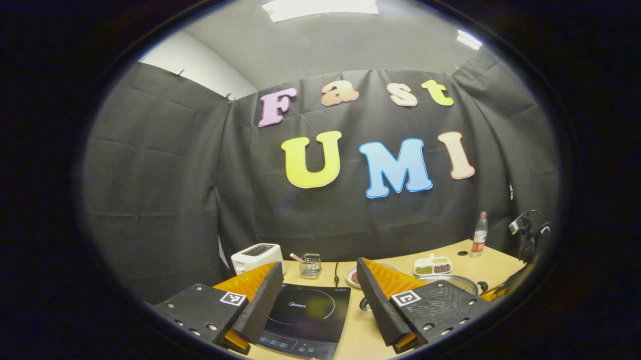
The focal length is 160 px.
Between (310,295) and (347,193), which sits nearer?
(310,295)

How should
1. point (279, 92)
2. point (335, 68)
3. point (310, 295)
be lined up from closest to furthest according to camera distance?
point (310, 295) < point (279, 92) < point (335, 68)

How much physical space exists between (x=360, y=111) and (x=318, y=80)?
1.701 ft

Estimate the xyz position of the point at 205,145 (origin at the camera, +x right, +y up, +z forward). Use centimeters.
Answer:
(-84.6, 32.1, 92.7)

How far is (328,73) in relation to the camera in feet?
3.378

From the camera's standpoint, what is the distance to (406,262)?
0.603m

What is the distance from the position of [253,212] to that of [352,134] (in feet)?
2.617

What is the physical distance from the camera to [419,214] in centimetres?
73.2

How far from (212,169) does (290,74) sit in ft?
7.407

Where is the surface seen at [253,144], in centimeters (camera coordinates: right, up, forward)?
(-45.9, 30.1, 99.4)

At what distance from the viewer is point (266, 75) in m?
2.013

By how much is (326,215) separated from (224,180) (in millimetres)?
752

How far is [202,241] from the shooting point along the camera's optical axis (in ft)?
2.402

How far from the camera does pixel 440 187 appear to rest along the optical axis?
28.18 inches

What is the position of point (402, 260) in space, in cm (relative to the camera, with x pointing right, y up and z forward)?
(40.7, -43.7, 63.4)

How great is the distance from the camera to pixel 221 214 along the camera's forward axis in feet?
3.078

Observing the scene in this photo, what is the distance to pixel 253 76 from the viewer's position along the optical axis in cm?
197.5

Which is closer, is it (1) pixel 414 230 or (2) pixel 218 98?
(1) pixel 414 230

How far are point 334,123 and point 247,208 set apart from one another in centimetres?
80.2

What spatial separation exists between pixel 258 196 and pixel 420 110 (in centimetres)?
122.4

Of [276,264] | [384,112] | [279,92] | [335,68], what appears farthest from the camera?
[335,68]

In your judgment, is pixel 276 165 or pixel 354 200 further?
pixel 276 165

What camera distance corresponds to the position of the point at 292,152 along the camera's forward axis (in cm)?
92.0
